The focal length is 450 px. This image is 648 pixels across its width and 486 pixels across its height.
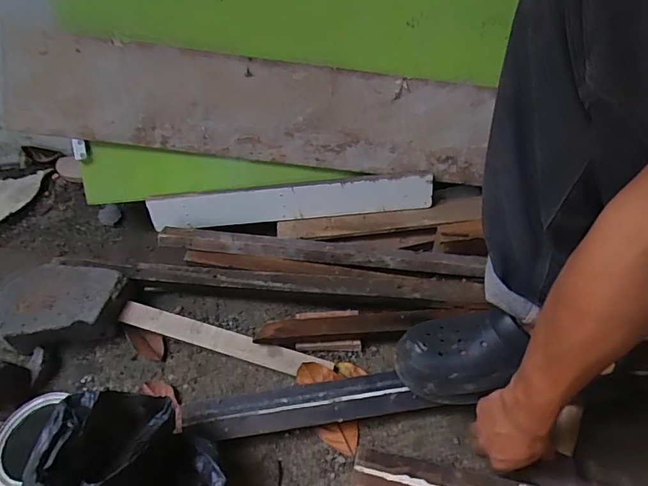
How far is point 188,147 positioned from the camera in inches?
30.92

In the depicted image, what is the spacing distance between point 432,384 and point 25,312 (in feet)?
1.99

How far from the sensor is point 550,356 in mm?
388

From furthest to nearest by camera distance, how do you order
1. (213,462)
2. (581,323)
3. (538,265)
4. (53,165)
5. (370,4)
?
(53,165)
(370,4)
(213,462)
(538,265)
(581,323)

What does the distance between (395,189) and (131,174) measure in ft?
1.52

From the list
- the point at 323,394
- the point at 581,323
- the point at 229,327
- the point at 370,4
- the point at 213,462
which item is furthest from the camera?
the point at 370,4

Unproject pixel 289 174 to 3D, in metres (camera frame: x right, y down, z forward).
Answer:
(-0.060, -0.119, 0.793)

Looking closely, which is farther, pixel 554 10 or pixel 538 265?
pixel 538 265

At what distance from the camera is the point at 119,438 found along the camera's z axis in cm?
51.4

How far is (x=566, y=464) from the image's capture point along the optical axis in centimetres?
55.3

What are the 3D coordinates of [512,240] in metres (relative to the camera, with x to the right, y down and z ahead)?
(0.198, -0.003, 0.476)

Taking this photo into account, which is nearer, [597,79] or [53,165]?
[597,79]

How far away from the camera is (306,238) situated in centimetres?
78.7

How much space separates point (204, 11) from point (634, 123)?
0.73 metres

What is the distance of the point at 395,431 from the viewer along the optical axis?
61.7 cm

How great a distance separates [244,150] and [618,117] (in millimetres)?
595

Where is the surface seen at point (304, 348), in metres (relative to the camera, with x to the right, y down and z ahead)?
(-0.030, 0.161, 0.690)

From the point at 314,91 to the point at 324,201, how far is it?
7.46 inches

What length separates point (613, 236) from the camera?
29.7cm

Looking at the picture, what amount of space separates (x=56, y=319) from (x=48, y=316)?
0.01 meters

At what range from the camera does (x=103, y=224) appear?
894 mm

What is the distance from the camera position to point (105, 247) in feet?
2.86
